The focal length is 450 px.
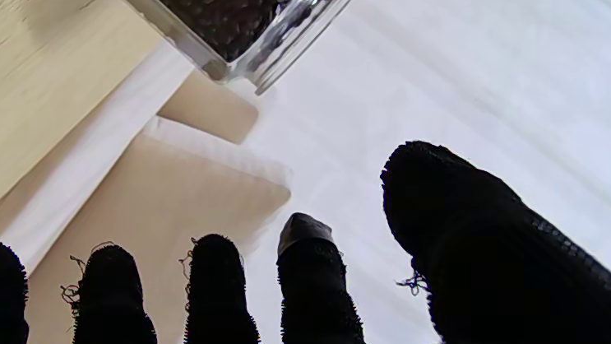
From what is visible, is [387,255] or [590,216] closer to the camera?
[387,255]

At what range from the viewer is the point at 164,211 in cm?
55.6

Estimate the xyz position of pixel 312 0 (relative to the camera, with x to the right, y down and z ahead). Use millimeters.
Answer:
(3, -92, 238)

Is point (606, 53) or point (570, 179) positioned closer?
point (570, 179)

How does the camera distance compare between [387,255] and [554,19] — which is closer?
[387,255]

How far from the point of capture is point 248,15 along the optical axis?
0.23 meters

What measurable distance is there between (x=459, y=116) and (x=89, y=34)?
23.49 inches

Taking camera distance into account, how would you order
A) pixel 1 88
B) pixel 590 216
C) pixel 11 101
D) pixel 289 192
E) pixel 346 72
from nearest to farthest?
pixel 1 88
pixel 11 101
pixel 289 192
pixel 346 72
pixel 590 216

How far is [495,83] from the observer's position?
0.82 meters

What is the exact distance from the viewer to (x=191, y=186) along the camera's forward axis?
1.886 ft

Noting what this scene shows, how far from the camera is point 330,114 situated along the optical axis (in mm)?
675

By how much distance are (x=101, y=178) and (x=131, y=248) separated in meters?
0.10

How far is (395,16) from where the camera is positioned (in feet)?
2.58

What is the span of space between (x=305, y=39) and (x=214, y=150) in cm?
37.7

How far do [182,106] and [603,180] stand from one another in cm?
71.6

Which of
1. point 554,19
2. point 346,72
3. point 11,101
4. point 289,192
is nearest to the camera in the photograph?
point 11,101

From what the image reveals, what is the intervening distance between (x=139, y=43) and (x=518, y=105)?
2.110 ft

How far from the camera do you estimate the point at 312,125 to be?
0.66m

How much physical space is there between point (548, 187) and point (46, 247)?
757 mm

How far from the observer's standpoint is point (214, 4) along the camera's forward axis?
22.8cm

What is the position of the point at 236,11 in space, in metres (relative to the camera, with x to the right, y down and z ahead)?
(-0.036, -0.084, 0.228)

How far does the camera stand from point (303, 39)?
0.24 metres

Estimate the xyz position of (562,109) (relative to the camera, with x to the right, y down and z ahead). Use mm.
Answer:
(441, -114, 869)
